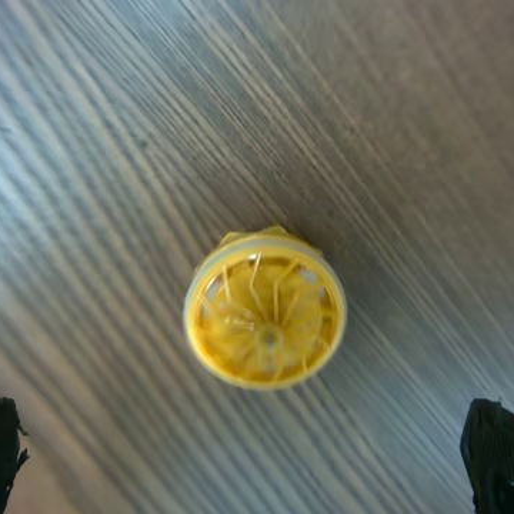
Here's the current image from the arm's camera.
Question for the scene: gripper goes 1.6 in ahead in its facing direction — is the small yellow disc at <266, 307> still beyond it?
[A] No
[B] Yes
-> [B] Yes
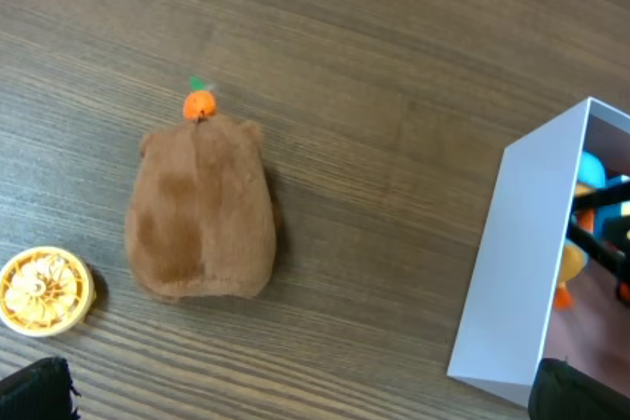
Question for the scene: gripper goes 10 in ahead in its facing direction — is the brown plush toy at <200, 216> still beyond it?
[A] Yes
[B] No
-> [B] No
